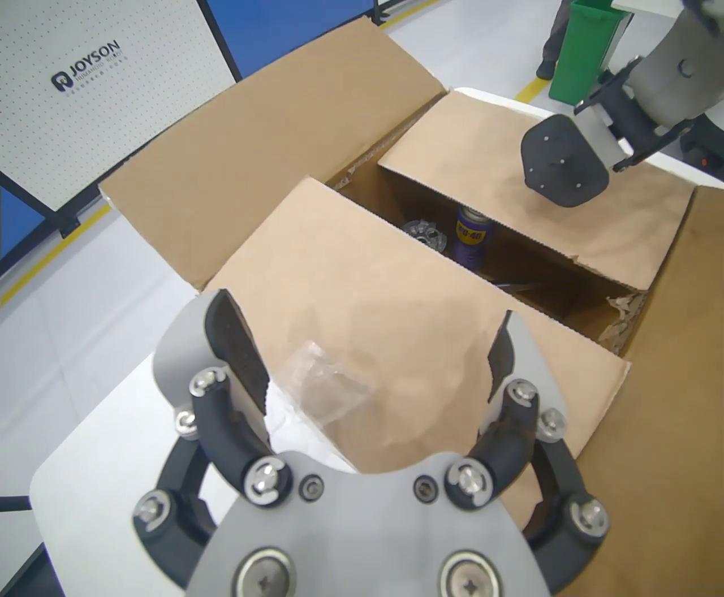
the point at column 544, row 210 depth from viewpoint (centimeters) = 18
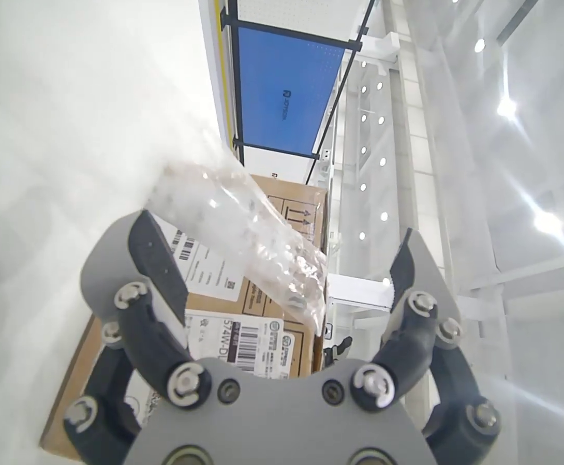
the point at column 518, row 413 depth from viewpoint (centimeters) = 318
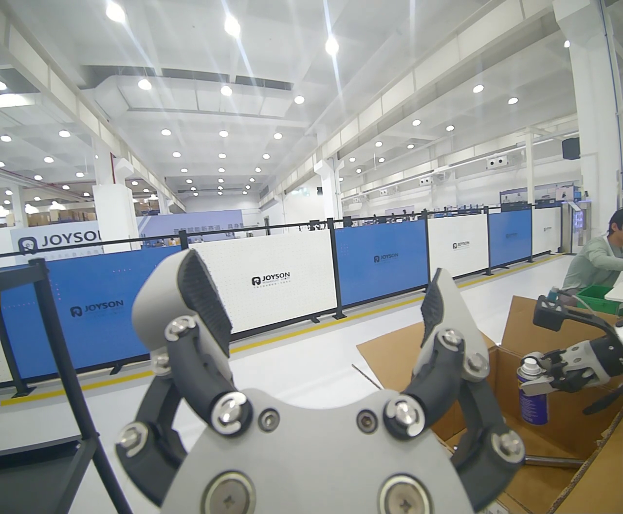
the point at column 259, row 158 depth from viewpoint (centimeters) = 788
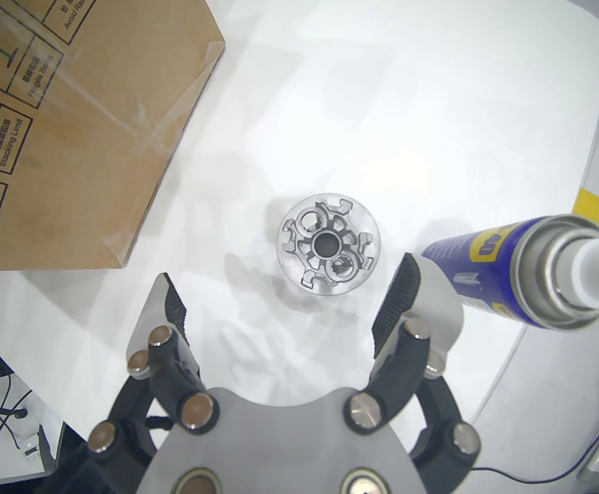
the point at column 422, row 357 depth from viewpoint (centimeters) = 7
